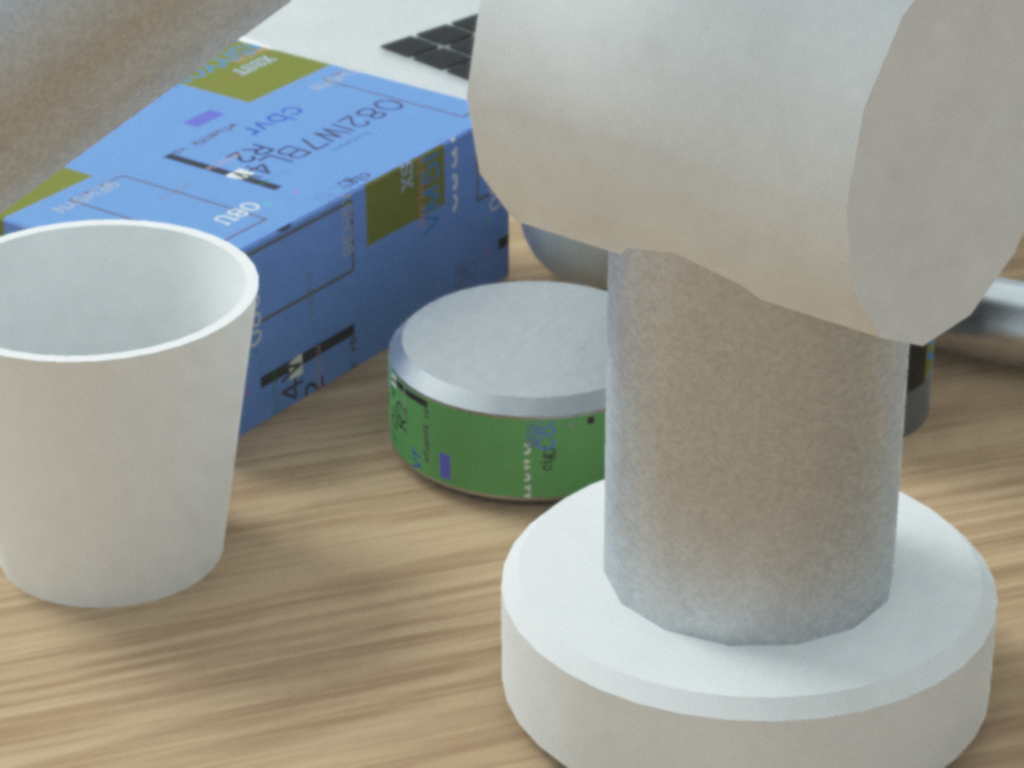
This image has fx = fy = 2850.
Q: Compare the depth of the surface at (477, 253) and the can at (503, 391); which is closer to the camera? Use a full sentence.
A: Out of the surface at (477, 253) and the can at (503, 391), closest to the camera is the can at (503, 391).
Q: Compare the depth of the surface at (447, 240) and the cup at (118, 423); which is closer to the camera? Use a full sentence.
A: Out of the surface at (447, 240) and the cup at (118, 423), closest to the camera is the cup at (118, 423).
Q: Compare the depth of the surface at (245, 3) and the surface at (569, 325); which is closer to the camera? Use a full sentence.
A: Out of the surface at (245, 3) and the surface at (569, 325), closest to the camera is the surface at (245, 3).
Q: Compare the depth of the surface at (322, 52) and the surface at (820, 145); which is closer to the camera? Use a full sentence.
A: Out of the surface at (322, 52) and the surface at (820, 145), closest to the camera is the surface at (820, 145).
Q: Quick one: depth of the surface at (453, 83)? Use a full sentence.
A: The distance from the camera to the surface at (453, 83) is 108 centimeters.
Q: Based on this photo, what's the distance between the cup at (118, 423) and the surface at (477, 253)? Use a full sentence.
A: The surface at (477, 253) lies at a distance from the cup at (118, 423) of about 23 centimeters.
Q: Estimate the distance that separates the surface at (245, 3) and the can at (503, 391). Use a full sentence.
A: Taking depth into account, the surface at (245, 3) and the can at (503, 391) are 26 centimeters apart.
